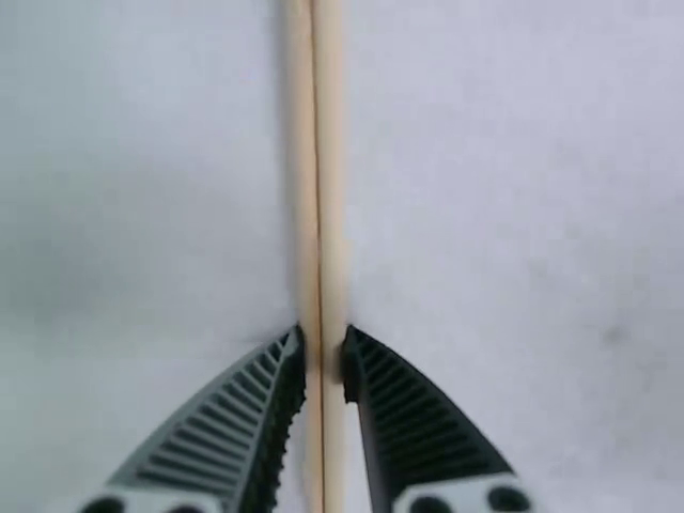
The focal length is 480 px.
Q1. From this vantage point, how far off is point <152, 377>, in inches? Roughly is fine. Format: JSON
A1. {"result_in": 6}

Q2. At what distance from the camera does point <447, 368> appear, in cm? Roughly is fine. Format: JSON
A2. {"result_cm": 15}

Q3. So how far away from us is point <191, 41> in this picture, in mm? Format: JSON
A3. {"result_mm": 110}

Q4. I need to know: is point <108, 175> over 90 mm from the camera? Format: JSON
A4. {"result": true}

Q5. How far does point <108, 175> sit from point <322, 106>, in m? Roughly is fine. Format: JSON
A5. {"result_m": 0.06}

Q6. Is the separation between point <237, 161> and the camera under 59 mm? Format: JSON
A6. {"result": false}

